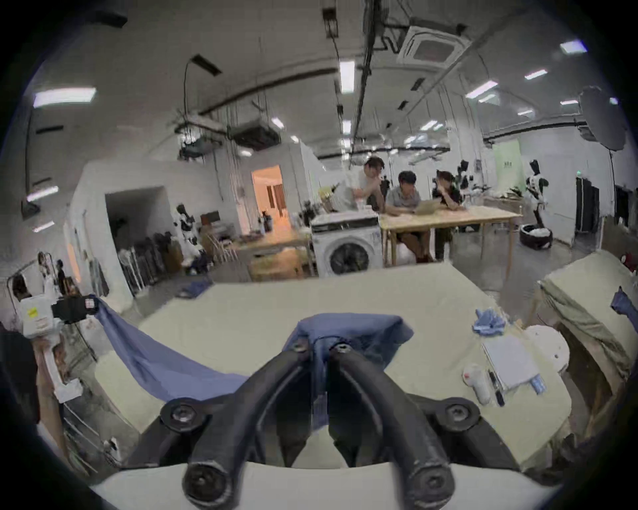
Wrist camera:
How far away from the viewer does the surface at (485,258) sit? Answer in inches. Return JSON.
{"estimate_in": 84.9}
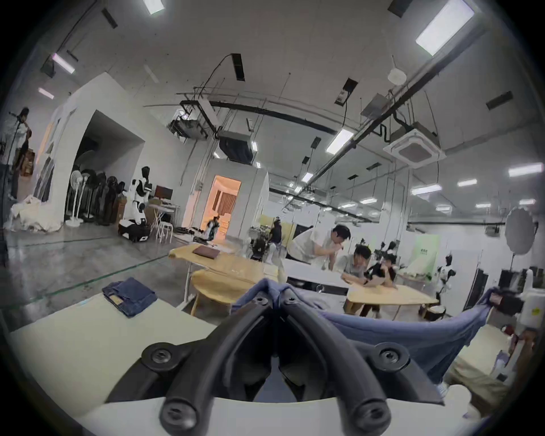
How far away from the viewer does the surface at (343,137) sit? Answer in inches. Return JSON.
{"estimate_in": 123.3}
